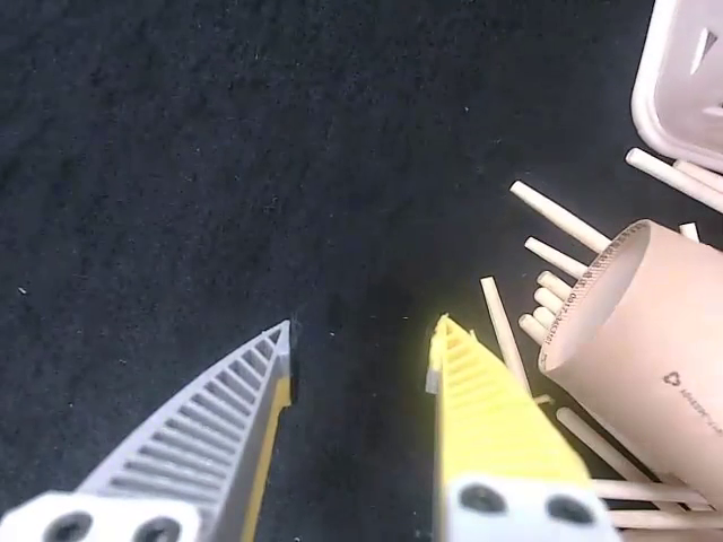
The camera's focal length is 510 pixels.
<question>The spot at pixel 403,19 and the spot at pixel 98,420: distance? In cm, please. Tell me briefly.</question>
<answer>Best guess: 17.5 centimeters.</answer>
<question>Looking at this photo, what's the depth of the spot at pixel 625,329? In cm, please. Tell me briefly.</question>
<answer>Its depth is about 13.0 centimeters.</answer>
<question>the spot at pixel 54,274 further than 8 centimeters from cam</question>
<answer>yes</answer>
<question>How far from the spot at pixel 54,274 is the spot at pixel 393,334? In cm, please. Tell me briefly.</question>
<answer>I get 11.7 centimeters.</answer>
<question>How far is the spot at pixel 375,268 from me, looking through this camera? In cm, please. Tell me briefly.</question>
<answer>The spot at pixel 375,268 sits about 18.0 centimeters away.</answer>
<question>Tell me the distance from the camera to the spot at pixel 539,238. In cm, please. Tell me briefly.</question>
<answer>Close to 18.4 centimeters.</answer>
<question>What is the depth value of the spot at pixel 393,334? In cm, please. Tell me briefly.</question>
<answer>Somewhere near 18.0 centimeters.</answer>
<question>Estimate the distance between the camera and the spot at pixel 98,420. In cm, please. Tell me briefly.</question>
<answer>The depth is 17.3 centimeters.</answer>
